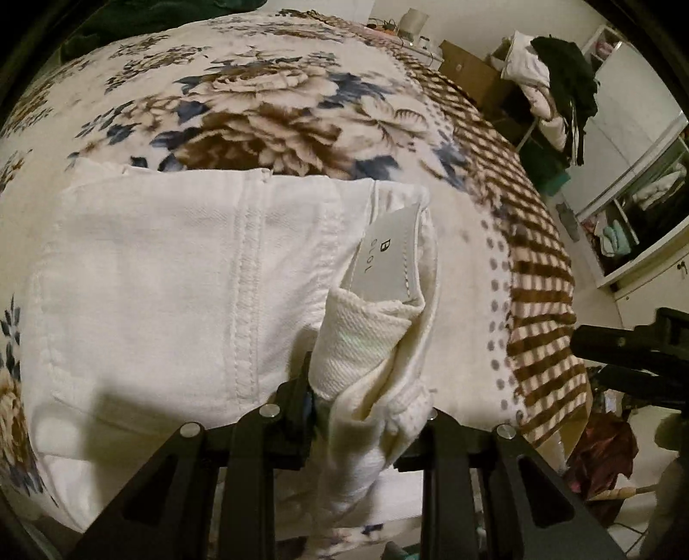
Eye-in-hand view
camera to the spot at 274,190 distance pls
[inches]
6
Point to the floral blanket.
267,112
What is the depth value of the spot at 271,336? [inches]
5
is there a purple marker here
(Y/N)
N.
